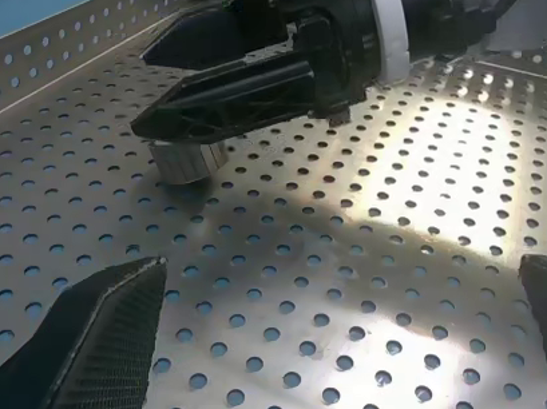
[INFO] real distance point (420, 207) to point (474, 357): 9.0 cm
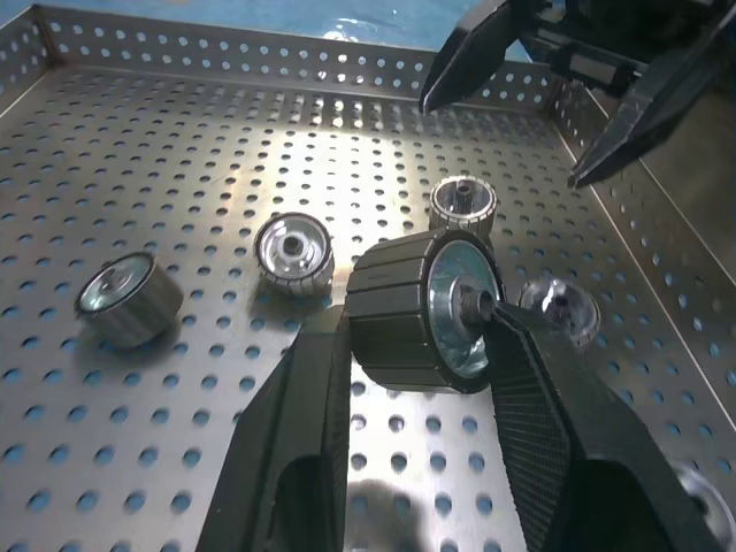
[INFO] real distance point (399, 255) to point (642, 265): 21.0 cm
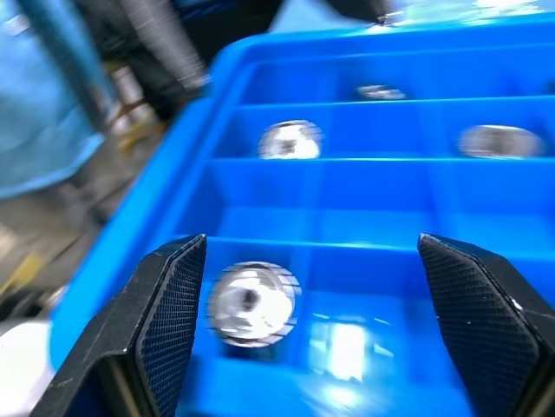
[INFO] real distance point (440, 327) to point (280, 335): 5.2 cm
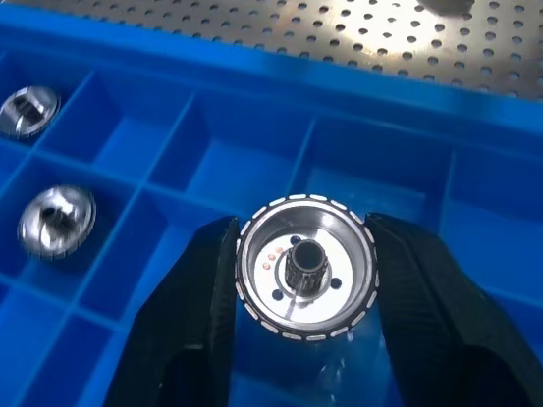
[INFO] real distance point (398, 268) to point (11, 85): 21.5 cm
